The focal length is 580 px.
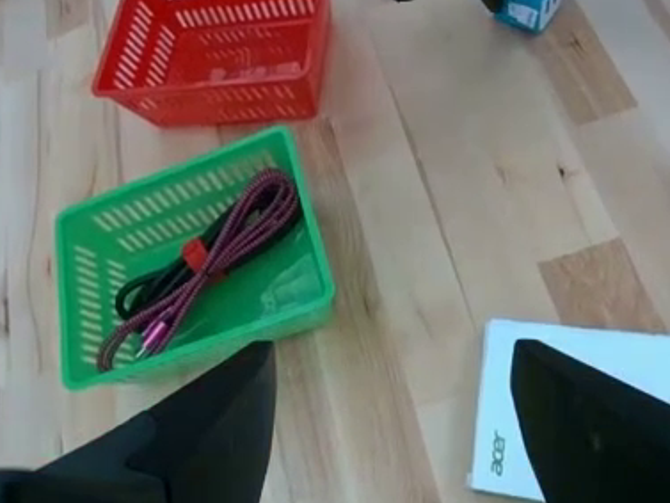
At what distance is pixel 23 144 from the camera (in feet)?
1.526

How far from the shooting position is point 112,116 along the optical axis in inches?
17.76

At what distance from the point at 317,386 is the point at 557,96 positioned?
0.228 meters

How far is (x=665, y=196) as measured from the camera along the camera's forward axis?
0.311 metres

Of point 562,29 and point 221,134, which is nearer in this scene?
point 562,29

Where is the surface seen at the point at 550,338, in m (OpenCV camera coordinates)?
(0.108, 0.044, 0.284)

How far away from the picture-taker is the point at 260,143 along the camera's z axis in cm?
33.2

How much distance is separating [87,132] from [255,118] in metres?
0.145

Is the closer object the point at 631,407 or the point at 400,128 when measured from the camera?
the point at 631,407

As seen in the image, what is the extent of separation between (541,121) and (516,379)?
0.922 ft

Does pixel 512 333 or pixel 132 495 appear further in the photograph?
pixel 512 333

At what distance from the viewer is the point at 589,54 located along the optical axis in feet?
1.180

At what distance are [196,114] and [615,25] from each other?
11.06 inches

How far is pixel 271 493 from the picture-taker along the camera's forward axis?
0.304m

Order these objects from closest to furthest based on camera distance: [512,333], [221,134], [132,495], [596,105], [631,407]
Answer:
1. [132,495]
2. [631,407]
3. [512,333]
4. [596,105]
5. [221,134]

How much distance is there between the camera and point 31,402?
1.205 ft

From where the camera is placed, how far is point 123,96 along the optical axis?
0.389 m

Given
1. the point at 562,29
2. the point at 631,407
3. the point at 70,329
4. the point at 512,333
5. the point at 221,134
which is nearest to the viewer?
the point at 631,407

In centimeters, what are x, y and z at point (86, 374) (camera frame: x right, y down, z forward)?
(-13.4, 6.6, 31.0)

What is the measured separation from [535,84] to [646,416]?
32.7cm

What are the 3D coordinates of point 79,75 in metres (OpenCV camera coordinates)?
(-0.211, -0.145, 0.481)

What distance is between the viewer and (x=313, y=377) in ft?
1.060

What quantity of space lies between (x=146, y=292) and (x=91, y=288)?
0.033 meters
